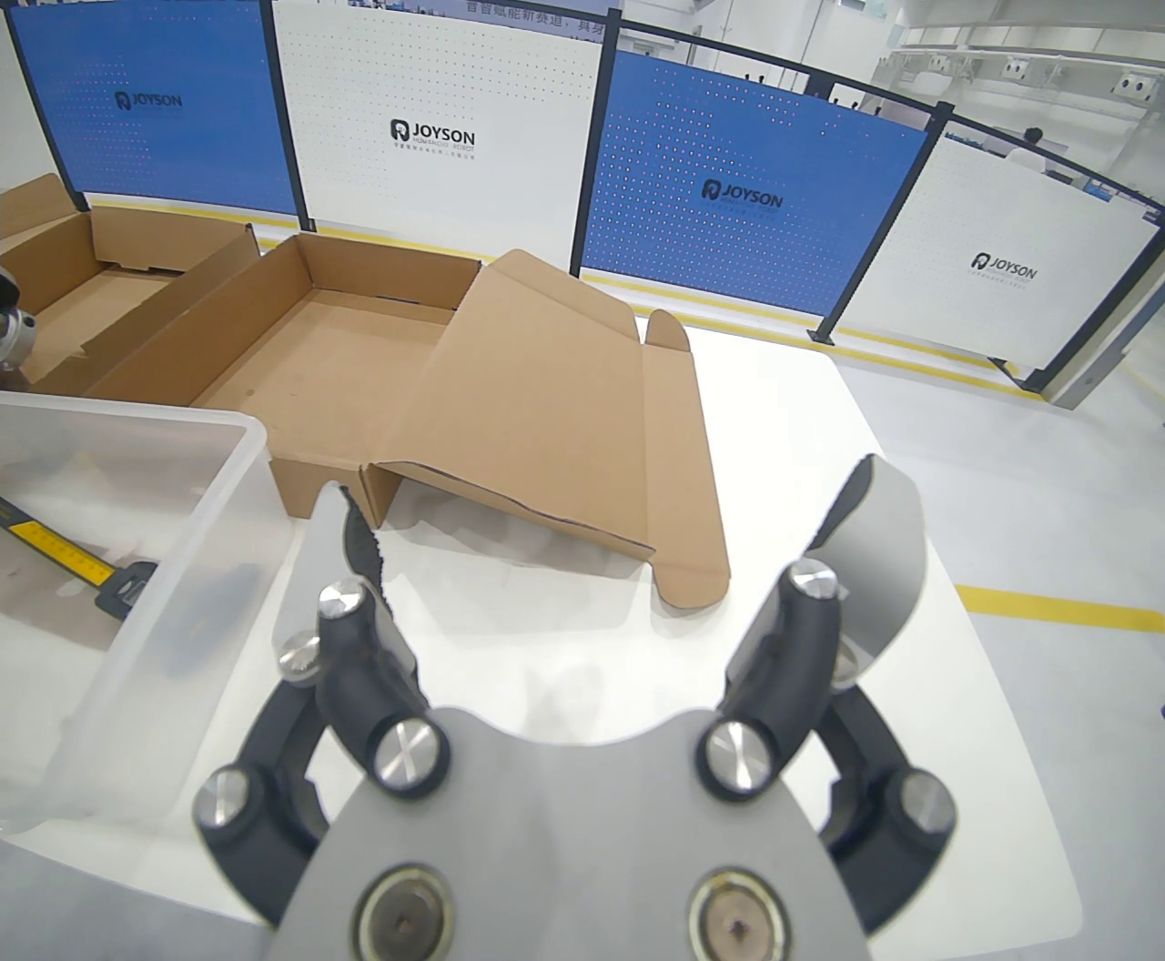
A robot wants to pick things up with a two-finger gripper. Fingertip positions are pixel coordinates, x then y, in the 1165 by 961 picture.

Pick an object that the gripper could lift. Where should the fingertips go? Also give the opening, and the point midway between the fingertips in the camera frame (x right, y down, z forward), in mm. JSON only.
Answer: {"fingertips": [[640, 332], [694, 343]], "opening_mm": 69, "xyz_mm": [110, -156, 540]}

